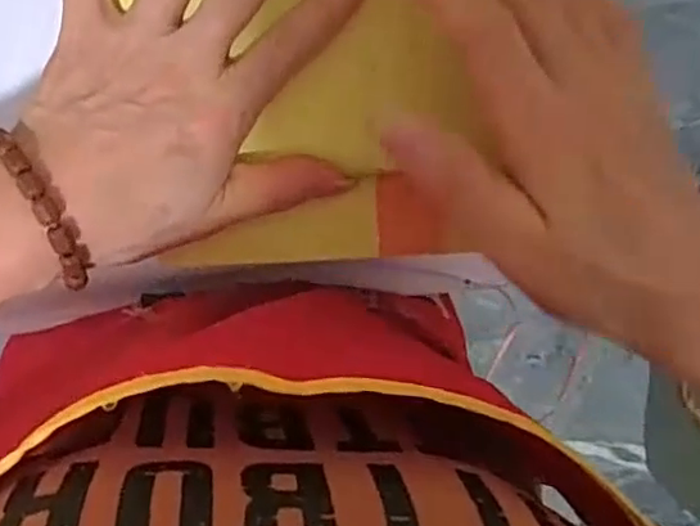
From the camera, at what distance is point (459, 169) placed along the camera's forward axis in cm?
21.9

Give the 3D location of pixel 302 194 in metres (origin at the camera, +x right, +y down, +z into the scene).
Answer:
(-0.019, -0.026, 0.259)

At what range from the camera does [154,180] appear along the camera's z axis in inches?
9.15

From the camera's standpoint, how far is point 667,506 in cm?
157.6

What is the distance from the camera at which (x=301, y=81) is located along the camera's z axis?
0.27 m

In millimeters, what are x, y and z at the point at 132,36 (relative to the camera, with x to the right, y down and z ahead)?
(-76, -79, 235)

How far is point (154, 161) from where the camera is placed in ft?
0.76

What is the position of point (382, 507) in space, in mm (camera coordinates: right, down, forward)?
(6, 55, 179)

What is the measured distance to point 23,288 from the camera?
0.23 m

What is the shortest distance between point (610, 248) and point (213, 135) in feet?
0.42

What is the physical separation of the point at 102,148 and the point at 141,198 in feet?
0.07

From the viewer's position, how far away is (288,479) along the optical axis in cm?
18.4

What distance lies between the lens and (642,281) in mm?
233

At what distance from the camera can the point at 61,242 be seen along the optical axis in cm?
21.9
